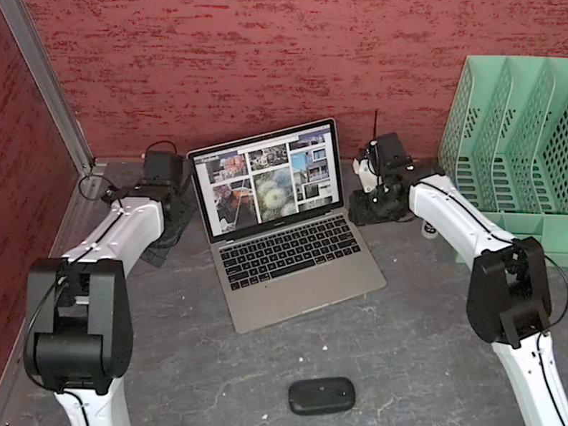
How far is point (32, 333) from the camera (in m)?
0.528
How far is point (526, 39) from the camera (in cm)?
102.1
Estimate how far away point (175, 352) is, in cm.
93.0
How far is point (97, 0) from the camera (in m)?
0.959
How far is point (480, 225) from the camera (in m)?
0.706
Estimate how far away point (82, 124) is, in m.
1.192
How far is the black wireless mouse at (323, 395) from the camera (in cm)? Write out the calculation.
Opposite edges: (289, 395), (357, 395)
Actual size ≈ 11.3 cm
Size in pixels = 357 - 289 = 68 px
Focal length ≈ 520 px
Distance = focal length · actual size / size in pixels = 520 · 11.3 / 68 = 86.4 cm
